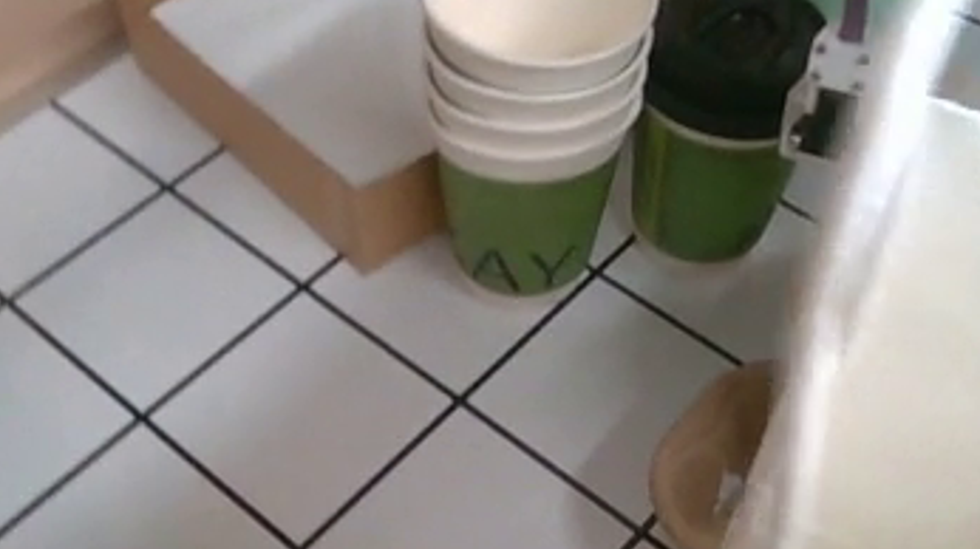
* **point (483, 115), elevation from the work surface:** 5.0 inches
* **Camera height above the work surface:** 16.3 inches
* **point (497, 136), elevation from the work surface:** 4.7 inches
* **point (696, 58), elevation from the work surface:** 4.8 inches
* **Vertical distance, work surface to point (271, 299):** 0.0 inches
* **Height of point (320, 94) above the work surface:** 1.3 inches
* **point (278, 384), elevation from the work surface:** 0.0 inches
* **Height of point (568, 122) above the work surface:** 4.9 inches
